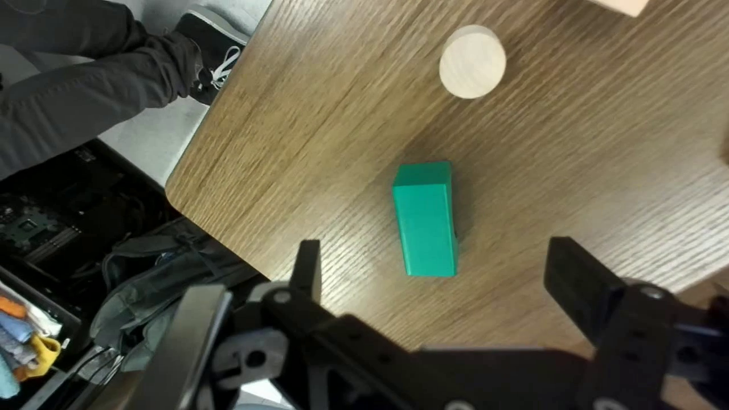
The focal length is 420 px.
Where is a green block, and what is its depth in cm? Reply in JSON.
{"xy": [421, 185], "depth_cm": 21.3}
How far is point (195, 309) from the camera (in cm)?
10.4
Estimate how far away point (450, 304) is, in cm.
28.8
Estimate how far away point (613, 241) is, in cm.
24.0
